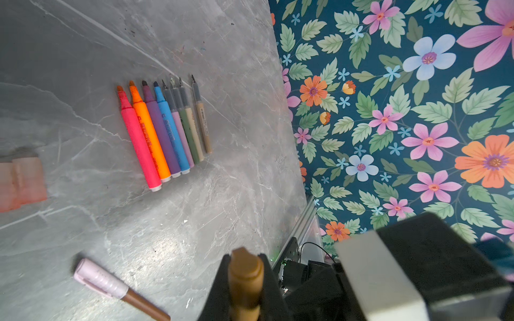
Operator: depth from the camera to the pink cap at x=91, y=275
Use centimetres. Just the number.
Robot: 17.9
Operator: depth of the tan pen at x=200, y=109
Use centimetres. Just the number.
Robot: 29.6
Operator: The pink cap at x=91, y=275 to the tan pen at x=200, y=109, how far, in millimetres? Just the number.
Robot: 235
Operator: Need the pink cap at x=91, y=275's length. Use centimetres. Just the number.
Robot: 5.8
